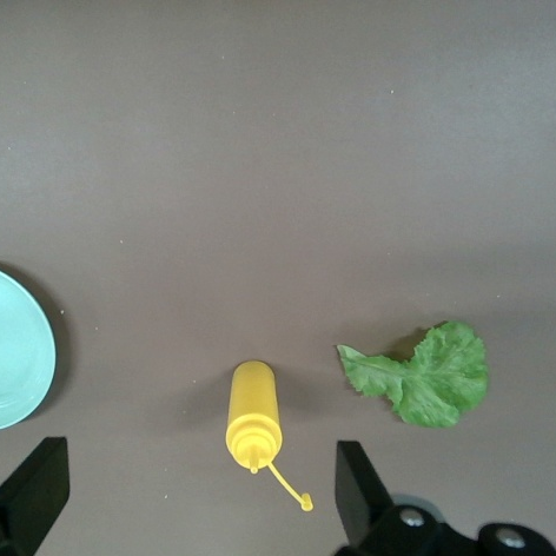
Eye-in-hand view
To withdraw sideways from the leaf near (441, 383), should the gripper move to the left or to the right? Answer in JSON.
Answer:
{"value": "left"}
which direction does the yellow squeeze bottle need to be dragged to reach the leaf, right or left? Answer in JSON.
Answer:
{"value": "right"}
